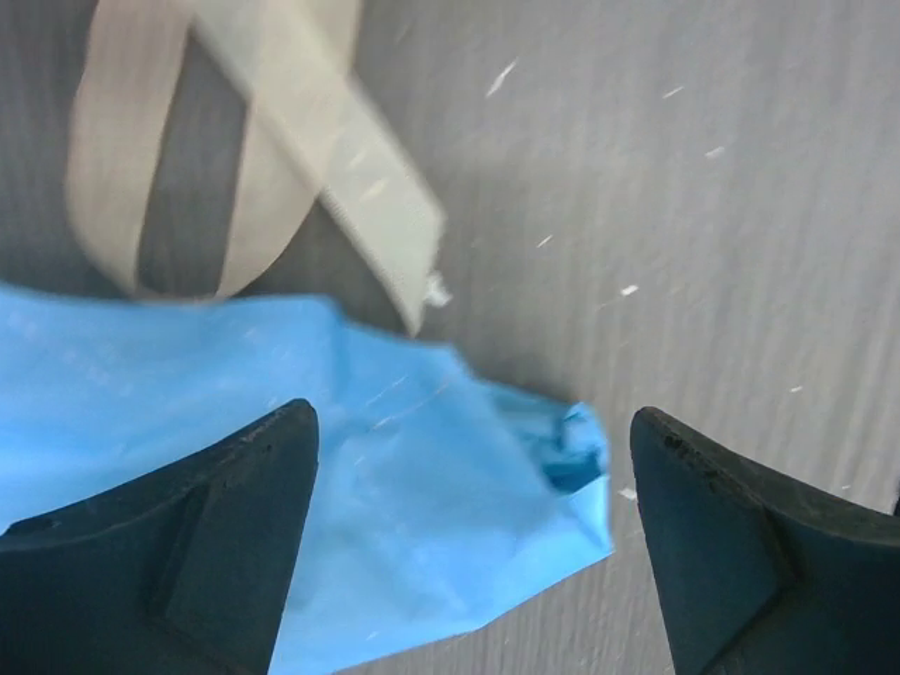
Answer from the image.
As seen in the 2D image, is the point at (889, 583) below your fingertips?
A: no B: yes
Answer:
B
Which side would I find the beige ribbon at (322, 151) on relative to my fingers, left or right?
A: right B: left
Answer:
B
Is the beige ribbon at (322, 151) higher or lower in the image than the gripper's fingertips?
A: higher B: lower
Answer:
A
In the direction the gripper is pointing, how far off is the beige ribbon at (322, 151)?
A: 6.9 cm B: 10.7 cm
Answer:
A
